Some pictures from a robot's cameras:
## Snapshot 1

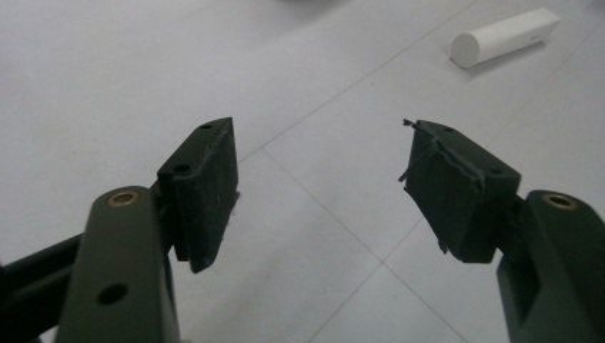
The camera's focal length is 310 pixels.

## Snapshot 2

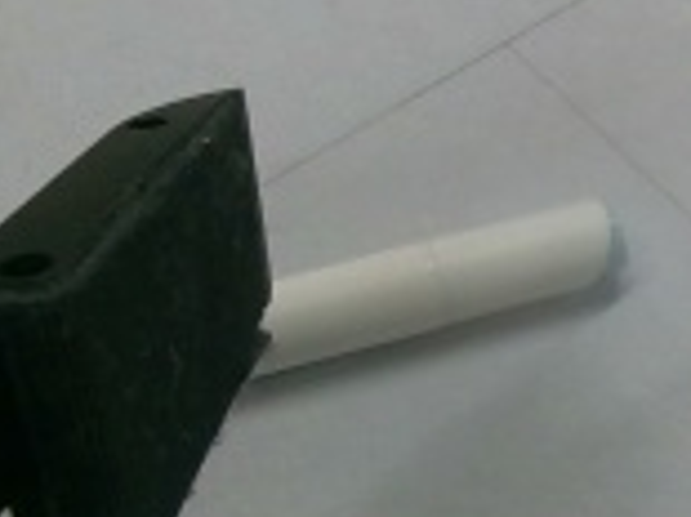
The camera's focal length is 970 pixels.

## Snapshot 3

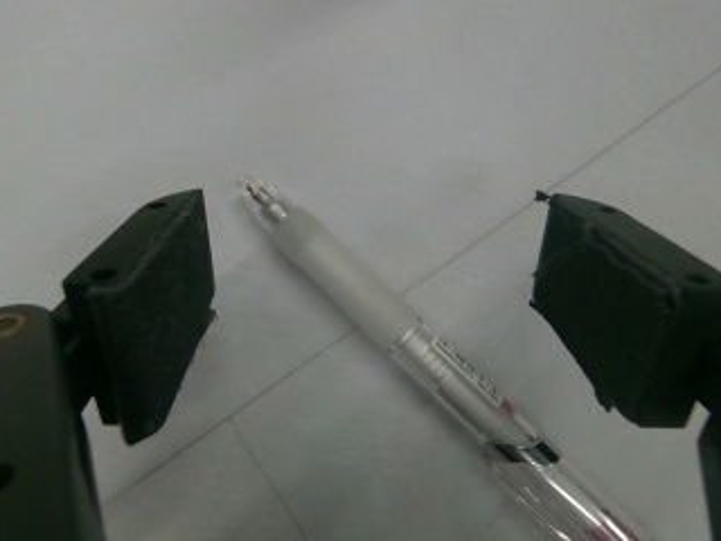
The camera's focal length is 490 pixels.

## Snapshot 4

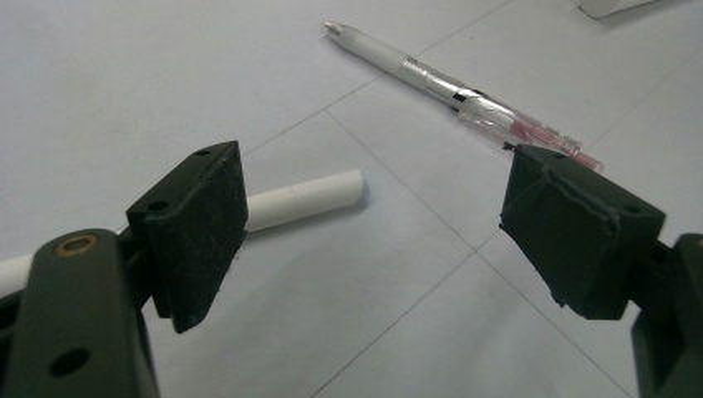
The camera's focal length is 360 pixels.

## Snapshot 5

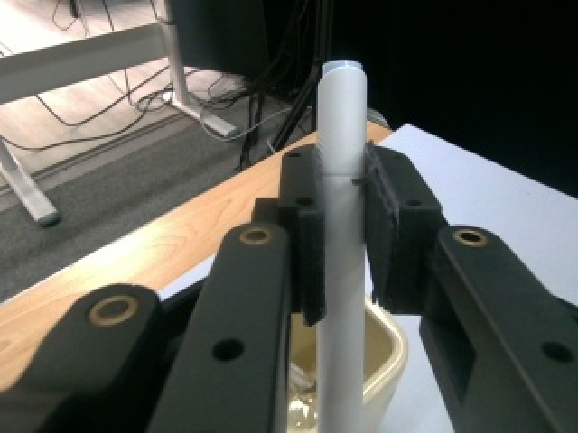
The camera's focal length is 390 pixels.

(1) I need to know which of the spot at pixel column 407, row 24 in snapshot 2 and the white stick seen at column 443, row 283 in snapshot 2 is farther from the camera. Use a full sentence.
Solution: Comparing the white stick seen at column 443, row 283 in snapshot 2 and the spot at pixel column 407, row 24 in snapshot 2, the more distant object is the spot at pixel column 407, row 24 in snapshot 2.
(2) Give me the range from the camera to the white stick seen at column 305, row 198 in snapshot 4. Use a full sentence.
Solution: The white stick seen at column 305, row 198 in snapshot 4 is at a depth of 13.4 cm.
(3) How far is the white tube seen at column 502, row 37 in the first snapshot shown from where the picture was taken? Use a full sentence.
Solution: From the lens, the white tube seen at column 502, row 37 in the first snapshot shown is about 22.1 cm away.
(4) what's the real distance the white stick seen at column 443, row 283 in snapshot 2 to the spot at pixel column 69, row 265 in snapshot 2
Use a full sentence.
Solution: As the crow flies, the white stick seen at column 443, row 283 in snapshot 2 to the spot at pixel column 69, row 265 in snapshot 2 is 7.2 cm.
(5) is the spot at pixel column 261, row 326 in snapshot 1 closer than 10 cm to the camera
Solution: Nope
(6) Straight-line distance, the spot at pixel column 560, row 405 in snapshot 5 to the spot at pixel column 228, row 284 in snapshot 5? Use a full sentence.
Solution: The Euclidean distance from the spot at pixel column 560, row 405 in snapshot 5 to the spot at pixel column 228, row 284 in snapshot 5 measures 5.0 cm.
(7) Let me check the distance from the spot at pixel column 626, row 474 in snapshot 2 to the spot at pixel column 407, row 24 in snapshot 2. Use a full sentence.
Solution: Going straight from the spot at pixel column 626, row 474 in snapshot 2 to the spot at pixel column 407, row 24 in snapshot 2 covers 9.4 cm.
